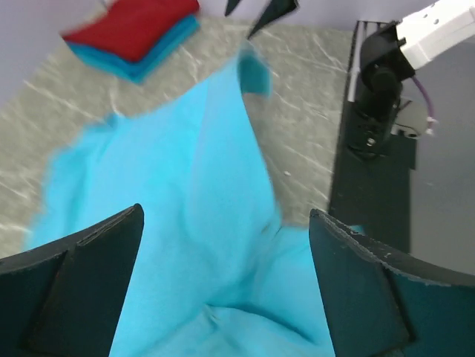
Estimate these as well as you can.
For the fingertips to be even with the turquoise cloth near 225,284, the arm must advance 0.052 m.
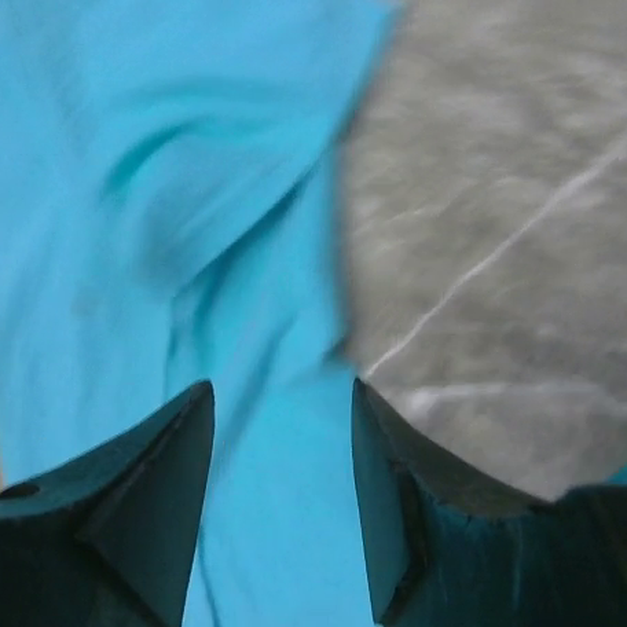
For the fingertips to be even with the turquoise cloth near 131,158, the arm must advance 0.148 m.
